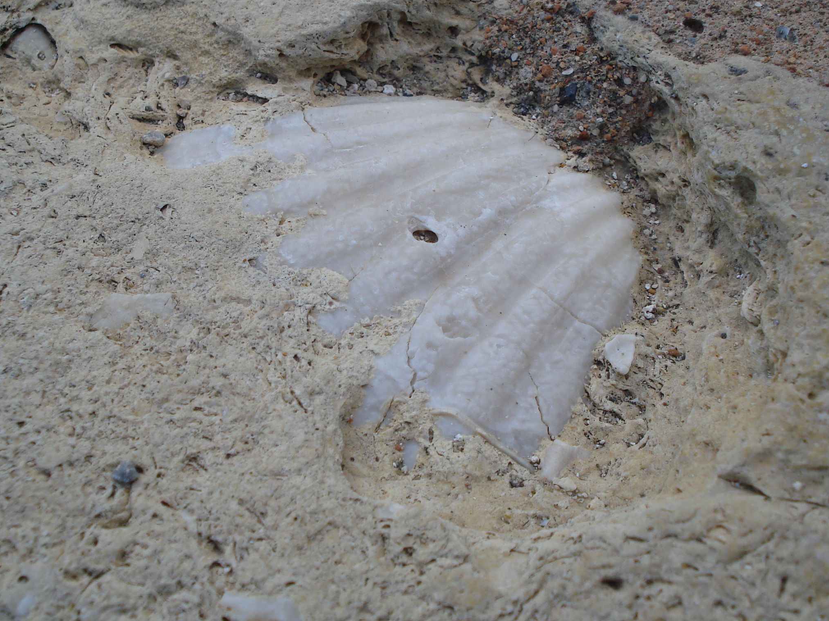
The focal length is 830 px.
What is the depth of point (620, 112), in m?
0.177
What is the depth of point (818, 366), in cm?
12.5
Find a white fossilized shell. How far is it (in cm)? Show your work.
Location: (450, 251)
Opposite edges: (220, 127), (590, 356)
Apparent size = √((590 − 220)² + (356 − 127)²) = 435 px
Physical size ≈ 8.5 cm
Depth = focal length × physical size ÷ apparent size = 830 × 8.5 ÷ 435 = 16.2 cm
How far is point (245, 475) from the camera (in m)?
0.128
